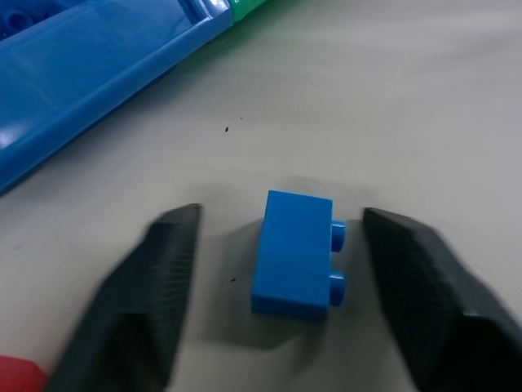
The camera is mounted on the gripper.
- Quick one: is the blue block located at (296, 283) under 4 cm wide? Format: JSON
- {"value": true}
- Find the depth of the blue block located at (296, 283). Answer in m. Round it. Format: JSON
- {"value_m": 0.08}
